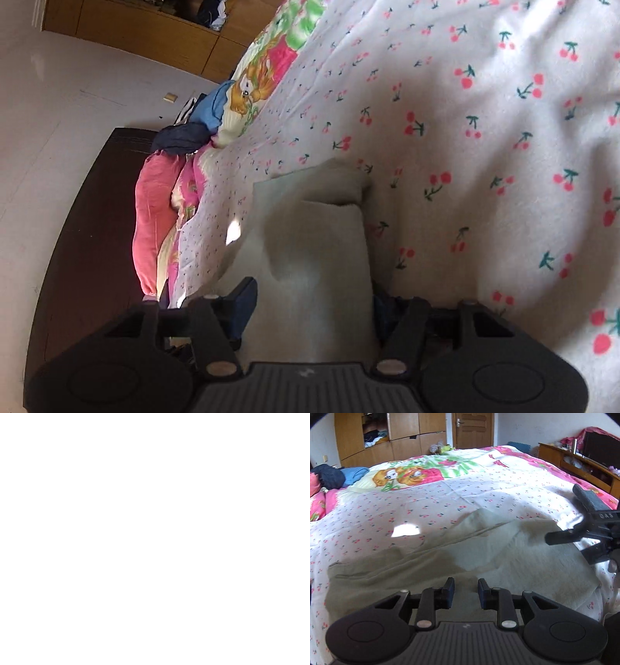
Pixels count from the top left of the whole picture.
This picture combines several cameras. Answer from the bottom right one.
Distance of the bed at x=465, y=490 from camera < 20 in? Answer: yes
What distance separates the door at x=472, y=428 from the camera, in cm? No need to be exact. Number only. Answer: 213
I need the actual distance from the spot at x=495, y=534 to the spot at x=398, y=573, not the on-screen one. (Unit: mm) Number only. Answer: 153
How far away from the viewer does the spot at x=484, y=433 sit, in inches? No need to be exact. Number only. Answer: 90
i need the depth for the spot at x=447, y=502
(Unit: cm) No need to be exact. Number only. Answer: 32
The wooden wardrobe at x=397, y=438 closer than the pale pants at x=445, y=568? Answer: no
